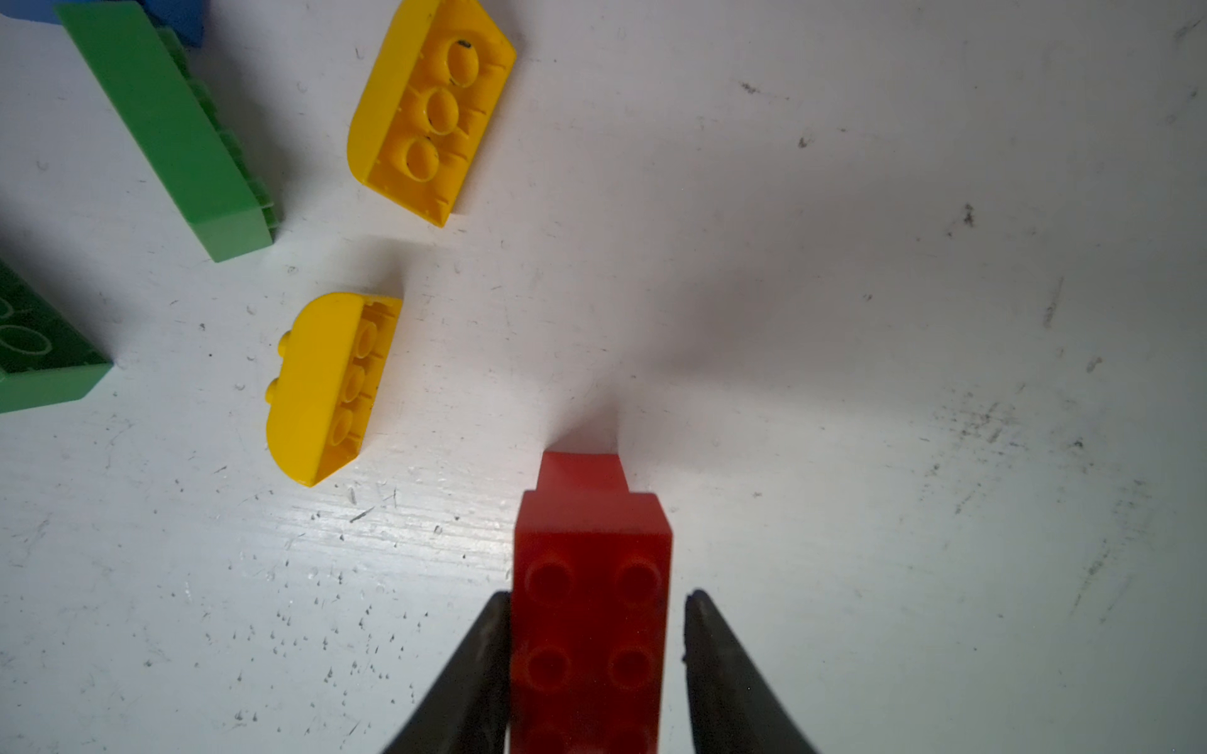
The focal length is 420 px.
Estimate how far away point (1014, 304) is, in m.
0.182
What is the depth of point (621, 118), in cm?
16.4
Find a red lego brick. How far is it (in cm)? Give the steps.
Location: (593, 532)
Opposite edges: (511, 602), (667, 609)
Size in the image = sqrt((667 - 511)^2 + (609 - 602)^2) = 156 px
Real size: about 3.0 cm
Depth = focal length * real size / size in the image = 420 * 3.0 / 156 = 8.1 cm
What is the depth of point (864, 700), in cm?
20.2
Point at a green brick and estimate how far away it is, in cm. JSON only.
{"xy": [132, 53], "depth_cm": 12.6}
